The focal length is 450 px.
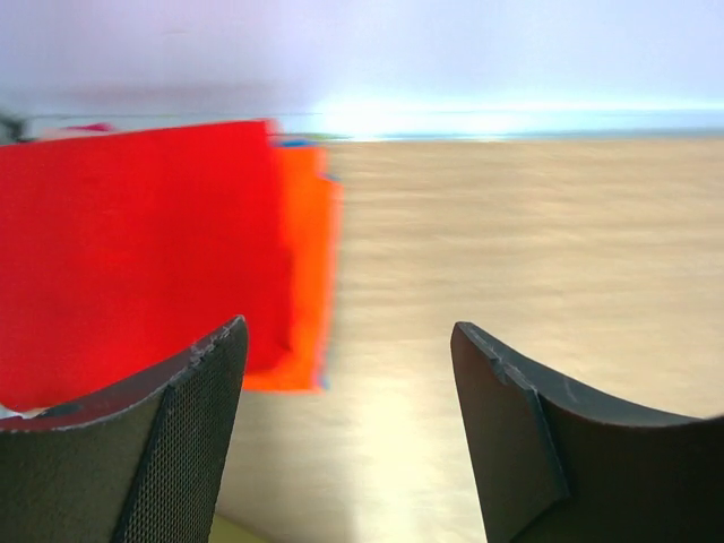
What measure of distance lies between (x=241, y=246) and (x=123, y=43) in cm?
17.4

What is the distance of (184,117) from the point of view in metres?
0.437

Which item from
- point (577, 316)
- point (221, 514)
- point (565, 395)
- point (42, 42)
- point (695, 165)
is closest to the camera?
point (565, 395)

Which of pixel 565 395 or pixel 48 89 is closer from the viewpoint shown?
pixel 565 395

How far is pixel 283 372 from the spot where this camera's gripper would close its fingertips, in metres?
0.213

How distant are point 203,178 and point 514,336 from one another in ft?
1.044

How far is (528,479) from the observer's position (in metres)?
0.087

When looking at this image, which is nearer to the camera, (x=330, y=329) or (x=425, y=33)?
(x=425, y=33)

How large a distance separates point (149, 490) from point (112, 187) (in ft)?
1.098

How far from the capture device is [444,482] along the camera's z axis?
1.338 ft

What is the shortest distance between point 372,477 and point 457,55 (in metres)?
0.374

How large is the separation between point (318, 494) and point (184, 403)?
0.348 metres

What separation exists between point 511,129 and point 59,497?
48.7 cm

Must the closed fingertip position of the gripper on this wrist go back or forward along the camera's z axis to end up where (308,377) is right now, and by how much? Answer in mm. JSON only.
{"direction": "forward", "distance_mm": 201}

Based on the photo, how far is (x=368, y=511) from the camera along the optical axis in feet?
1.308

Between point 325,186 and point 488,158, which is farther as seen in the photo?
point 488,158

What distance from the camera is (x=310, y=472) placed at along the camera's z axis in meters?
0.399

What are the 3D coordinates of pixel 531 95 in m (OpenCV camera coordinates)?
(0.164, -0.174, 0.431)

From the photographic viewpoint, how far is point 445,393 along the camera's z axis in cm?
42.0

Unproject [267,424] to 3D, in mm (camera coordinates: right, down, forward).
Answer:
(-87, 137, 402)

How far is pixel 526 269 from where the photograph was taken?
1.458 ft

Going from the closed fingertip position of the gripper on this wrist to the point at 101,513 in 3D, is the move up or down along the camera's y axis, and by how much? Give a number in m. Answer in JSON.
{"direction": "down", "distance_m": 0.017}

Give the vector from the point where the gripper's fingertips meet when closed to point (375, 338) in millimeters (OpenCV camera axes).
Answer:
(15, 43, 272)

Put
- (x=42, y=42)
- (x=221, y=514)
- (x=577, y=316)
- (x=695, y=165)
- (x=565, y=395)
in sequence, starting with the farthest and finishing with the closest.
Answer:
(x=695, y=165)
(x=577, y=316)
(x=221, y=514)
(x=42, y=42)
(x=565, y=395)

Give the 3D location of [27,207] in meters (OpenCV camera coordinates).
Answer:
(-0.262, -0.052, 0.343)

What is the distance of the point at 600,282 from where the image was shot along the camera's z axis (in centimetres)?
44.9

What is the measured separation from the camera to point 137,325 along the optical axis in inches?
13.22
